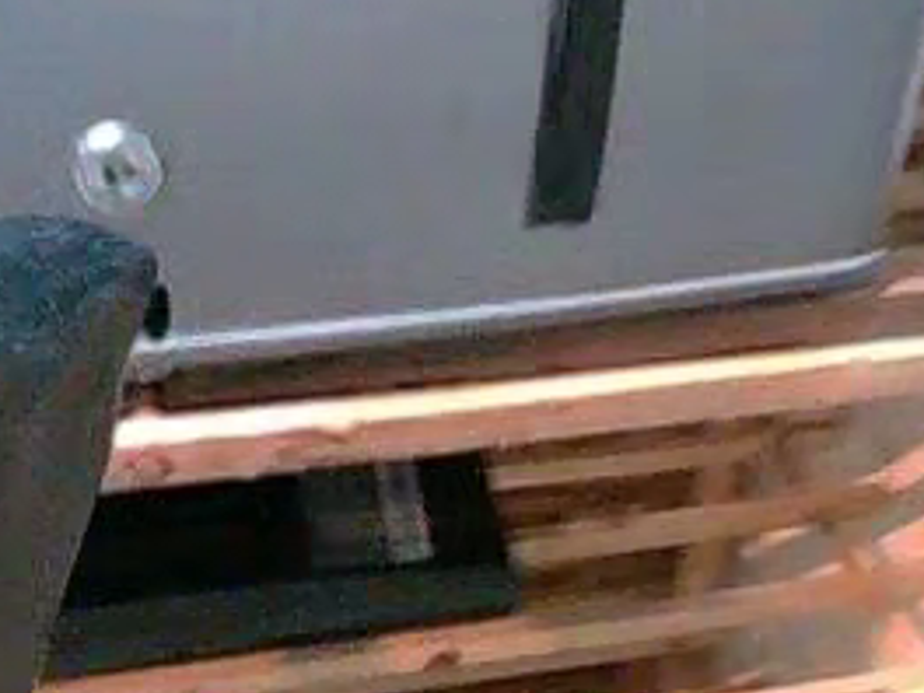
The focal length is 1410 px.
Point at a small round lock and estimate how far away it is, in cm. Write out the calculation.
Location: (117, 166)
Endpoints: (119, 120), (119, 211)
Size in the image = 211 - 120 = 91 px
Actual size ≈ 2.2 cm
Depth = focal length * actual size / size in the image = 1410 * 2.2 / 91 = 34.1 cm
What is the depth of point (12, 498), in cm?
7.9
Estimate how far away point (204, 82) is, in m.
0.313
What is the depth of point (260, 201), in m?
0.331
